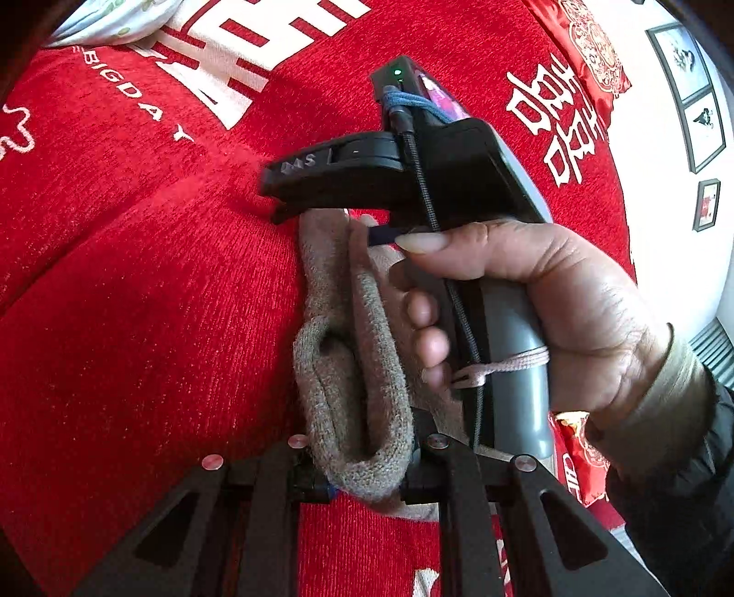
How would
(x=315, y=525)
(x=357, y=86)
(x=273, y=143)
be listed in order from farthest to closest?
(x=273, y=143) > (x=357, y=86) > (x=315, y=525)

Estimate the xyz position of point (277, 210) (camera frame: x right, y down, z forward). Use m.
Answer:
(-0.064, -0.072, 0.182)

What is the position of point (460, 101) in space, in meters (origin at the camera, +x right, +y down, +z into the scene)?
(0.129, -0.300, 0.304)

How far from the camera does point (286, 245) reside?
0.593 ft

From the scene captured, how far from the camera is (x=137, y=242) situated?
0.10 meters

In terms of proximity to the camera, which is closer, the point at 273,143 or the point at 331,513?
the point at 331,513

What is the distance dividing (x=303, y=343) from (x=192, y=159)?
8.27 inches

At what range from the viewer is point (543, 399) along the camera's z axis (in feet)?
0.30

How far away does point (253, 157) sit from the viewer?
0.26m

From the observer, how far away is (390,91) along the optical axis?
109 millimetres

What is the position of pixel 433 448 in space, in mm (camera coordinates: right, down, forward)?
(18, 39, 74)

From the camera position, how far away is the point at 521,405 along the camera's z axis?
9.2cm

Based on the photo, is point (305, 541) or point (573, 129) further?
point (573, 129)

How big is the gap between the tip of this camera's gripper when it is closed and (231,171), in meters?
0.22

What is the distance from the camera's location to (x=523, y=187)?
82mm

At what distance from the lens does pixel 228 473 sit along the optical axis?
0.06m

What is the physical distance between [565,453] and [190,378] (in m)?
1.00

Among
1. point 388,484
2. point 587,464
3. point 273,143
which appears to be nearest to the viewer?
point 388,484

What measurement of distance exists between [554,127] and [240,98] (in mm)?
497

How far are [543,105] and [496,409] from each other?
508 millimetres

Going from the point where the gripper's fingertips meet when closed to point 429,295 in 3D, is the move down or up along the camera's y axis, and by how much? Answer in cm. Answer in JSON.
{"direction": "up", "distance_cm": 4.3}

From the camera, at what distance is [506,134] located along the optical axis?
33.2cm

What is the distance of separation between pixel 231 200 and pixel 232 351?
0.13 metres

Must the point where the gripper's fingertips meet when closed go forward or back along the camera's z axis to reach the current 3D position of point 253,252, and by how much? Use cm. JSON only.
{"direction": "forward", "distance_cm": 2.2}

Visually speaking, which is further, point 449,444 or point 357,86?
point 357,86

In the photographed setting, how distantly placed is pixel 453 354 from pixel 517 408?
0.04 m

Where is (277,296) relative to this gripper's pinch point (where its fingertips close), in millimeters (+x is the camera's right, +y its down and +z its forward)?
(-48, -44, 14)
